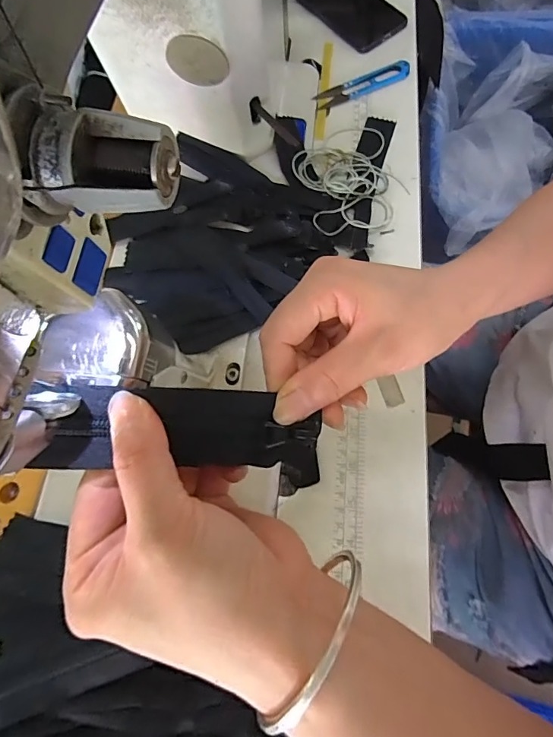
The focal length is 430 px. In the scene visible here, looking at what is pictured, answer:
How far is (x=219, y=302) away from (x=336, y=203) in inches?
5.83

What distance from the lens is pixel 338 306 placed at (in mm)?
210

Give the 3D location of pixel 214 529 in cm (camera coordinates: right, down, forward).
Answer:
(-2.2, 5.6, 19.7)

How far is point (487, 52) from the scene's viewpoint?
2.143 ft

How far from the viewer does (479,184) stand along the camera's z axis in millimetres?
538

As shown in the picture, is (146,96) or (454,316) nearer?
(454,316)

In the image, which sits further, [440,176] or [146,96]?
[440,176]

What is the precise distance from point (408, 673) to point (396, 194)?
35.0 centimetres

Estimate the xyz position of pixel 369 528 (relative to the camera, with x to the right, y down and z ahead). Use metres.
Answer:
(0.073, 0.110, 0.366)

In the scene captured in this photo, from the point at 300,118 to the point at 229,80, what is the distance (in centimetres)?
14.7

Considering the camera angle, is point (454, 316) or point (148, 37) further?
point (148, 37)

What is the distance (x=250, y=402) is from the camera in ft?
0.72

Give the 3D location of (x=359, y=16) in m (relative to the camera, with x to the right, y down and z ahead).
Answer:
(0.102, -0.451, 0.446)

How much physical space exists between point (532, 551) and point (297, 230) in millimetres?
383

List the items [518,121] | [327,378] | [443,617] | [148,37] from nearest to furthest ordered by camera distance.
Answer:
1. [327,378]
2. [148,37]
3. [443,617]
4. [518,121]

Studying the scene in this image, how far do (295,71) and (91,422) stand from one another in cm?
44.6

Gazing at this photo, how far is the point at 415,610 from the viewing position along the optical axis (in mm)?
347

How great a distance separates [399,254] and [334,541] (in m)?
0.24

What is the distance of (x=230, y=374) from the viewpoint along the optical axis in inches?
15.25

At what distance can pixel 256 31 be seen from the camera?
290mm

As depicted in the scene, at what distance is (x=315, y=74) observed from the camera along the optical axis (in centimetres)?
44.3

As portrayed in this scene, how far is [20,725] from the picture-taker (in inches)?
13.60

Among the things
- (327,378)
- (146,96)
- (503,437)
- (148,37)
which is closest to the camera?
(327,378)
